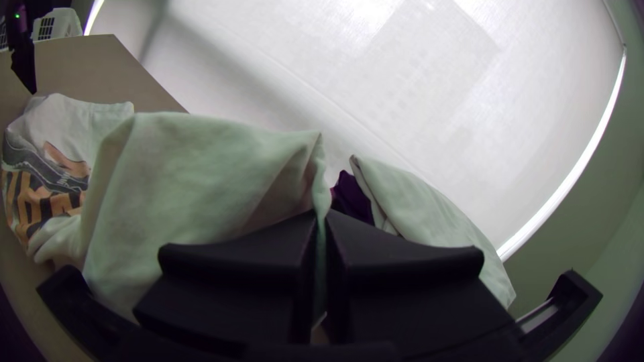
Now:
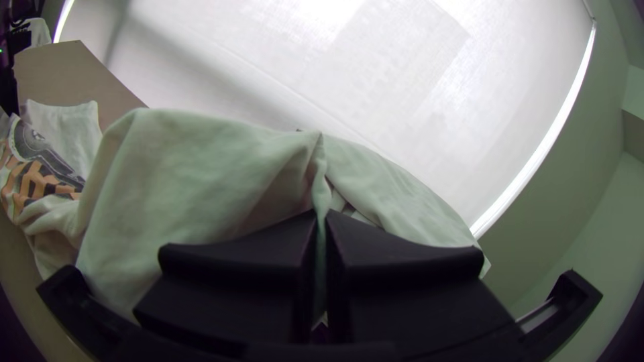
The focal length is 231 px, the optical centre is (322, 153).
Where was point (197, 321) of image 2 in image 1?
on the gripper
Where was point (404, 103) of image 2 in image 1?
[434, 115]
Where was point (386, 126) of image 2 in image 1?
[415, 137]
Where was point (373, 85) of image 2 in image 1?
[404, 95]
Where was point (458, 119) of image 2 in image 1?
[485, 134]
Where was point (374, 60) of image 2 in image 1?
[407, 70]
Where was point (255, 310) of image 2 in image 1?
on the gripper
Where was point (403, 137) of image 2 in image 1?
[431, 149]
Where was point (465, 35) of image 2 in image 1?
[496, 49]
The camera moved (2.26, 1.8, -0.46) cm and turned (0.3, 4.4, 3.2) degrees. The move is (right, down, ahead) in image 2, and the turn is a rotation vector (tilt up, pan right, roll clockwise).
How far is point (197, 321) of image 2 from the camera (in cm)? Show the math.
Match in image 1: it moves with the camera, so can't triangulate
Depth by eye ≈ 2.7 cm
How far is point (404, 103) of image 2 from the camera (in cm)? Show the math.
Match in image 1: (434, 115)
Lens distortion: too large to triangulate
Depth by eye ≈ 49.1 cm
